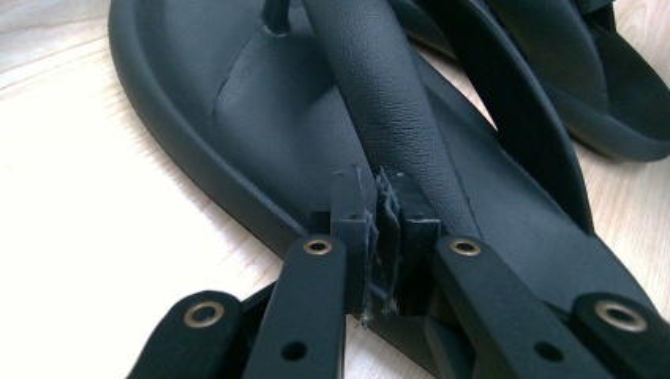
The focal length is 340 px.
Which of the two, pixel <642, 179> or pixel <315, 41>, is further from the camera?

pixel <642, 179>

Depth of pixel <329, 45> from the viewer?

approx. 3.8 inches

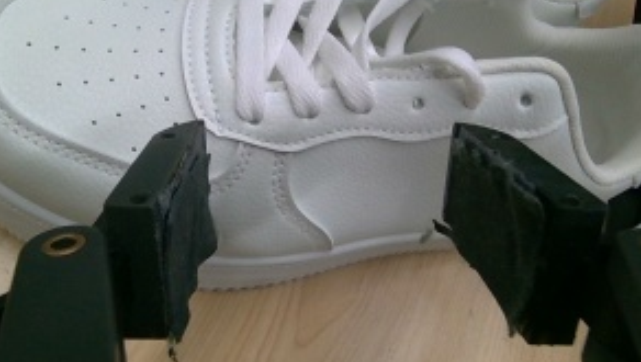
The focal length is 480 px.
Which of the two, pixel <315, 310> or pixel <554, 150>, is further from the camera?

pixel <315, 310>

Depth of pixel <12, 167> from the viewer?

approx. 5.0 inches

